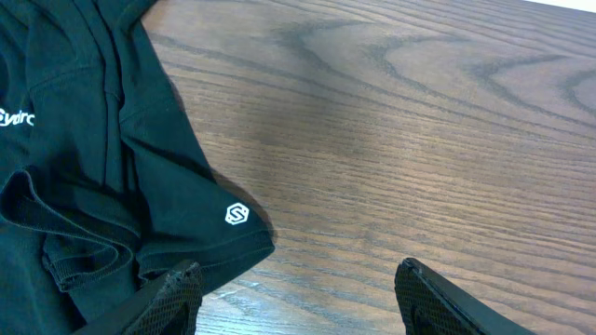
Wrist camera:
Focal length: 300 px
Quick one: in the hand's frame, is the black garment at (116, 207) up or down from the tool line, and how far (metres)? In the tool frame, the vertical correction needed to align with the black garment at (116, 207) is 0.049 m down.
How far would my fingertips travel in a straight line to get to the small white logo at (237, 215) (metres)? It's 0.151 m.
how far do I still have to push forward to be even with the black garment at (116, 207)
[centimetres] It's 11.1 cm.
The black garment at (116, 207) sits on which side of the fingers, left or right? Left, no doubt.
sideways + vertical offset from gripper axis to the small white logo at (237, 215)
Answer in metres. It's 0.049 m to the left and 0.066 m down.
